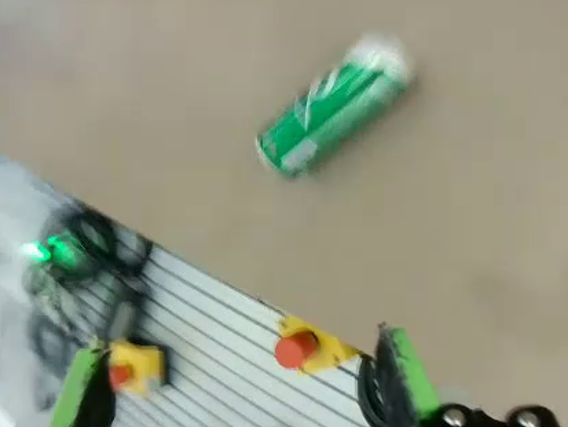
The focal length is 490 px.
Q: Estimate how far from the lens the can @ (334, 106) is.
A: 14.5 inches
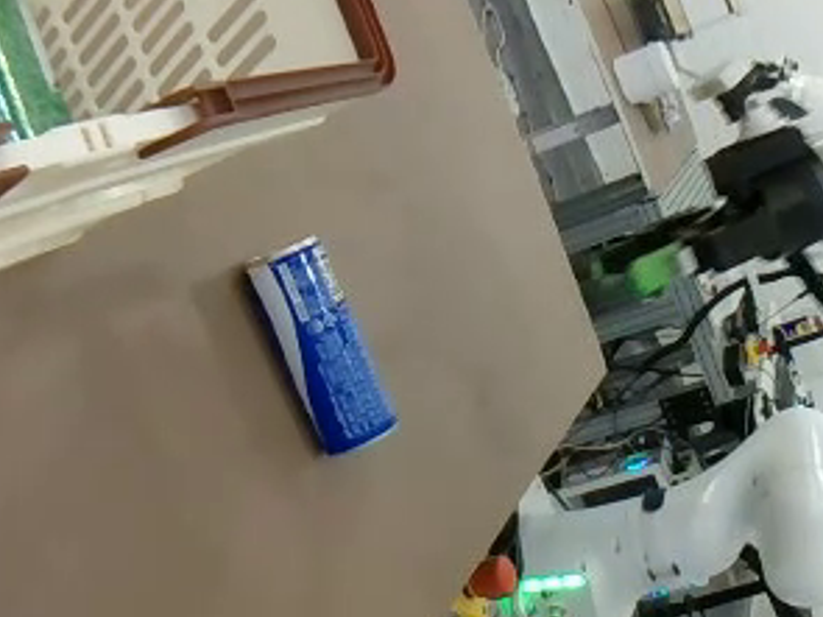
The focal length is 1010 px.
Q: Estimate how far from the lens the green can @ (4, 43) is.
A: 15.7 inches
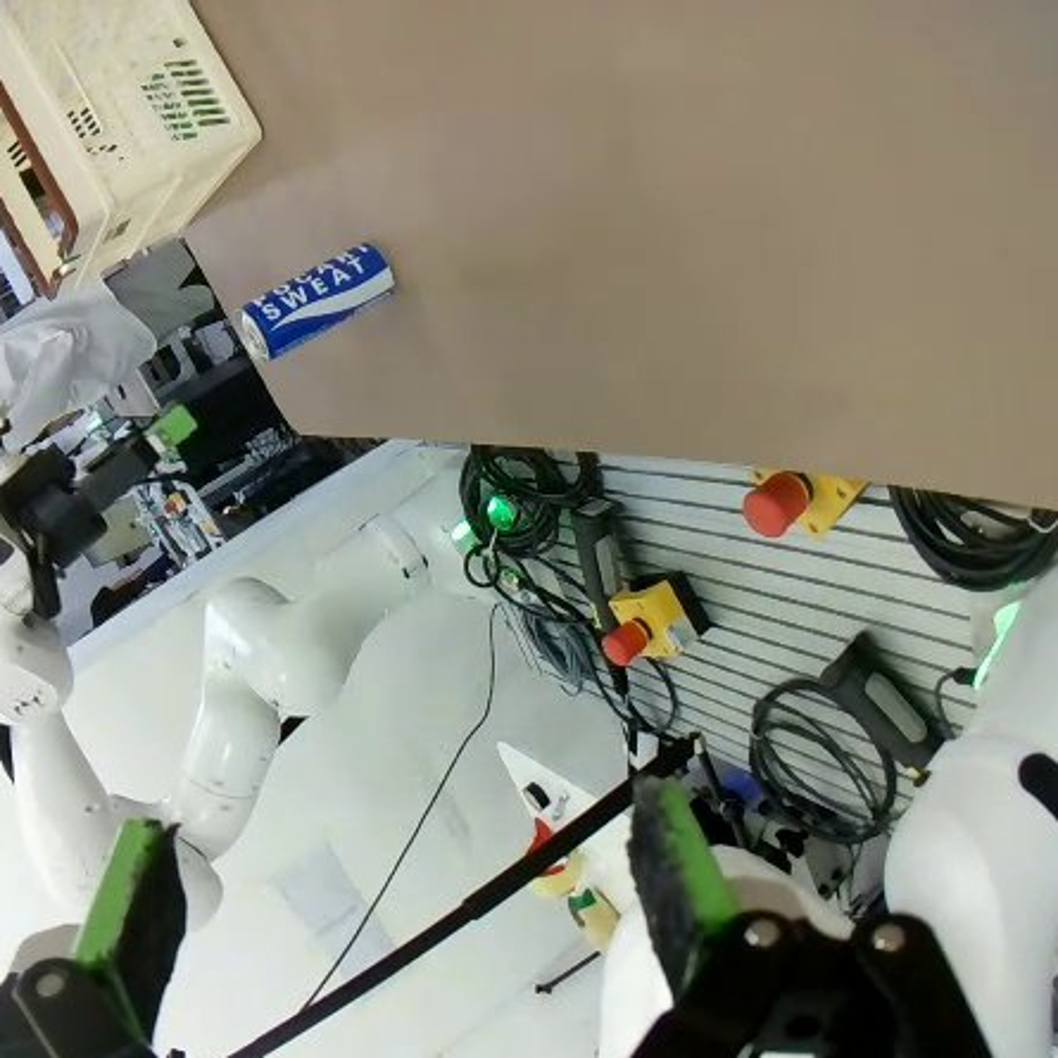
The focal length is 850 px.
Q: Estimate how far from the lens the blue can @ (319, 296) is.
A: 26.8 inches
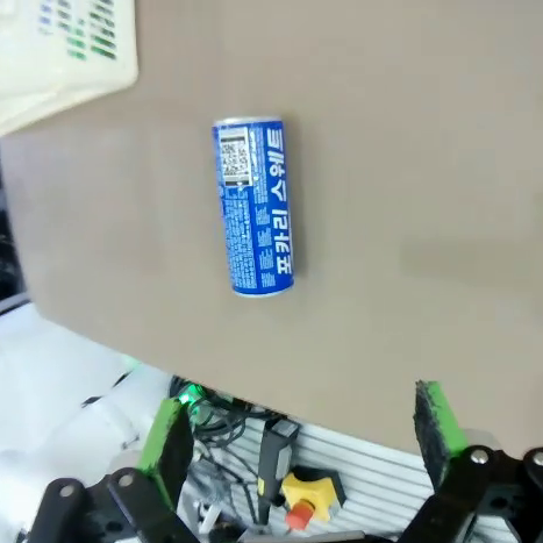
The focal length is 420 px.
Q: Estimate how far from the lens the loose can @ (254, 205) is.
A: 12.0 inches
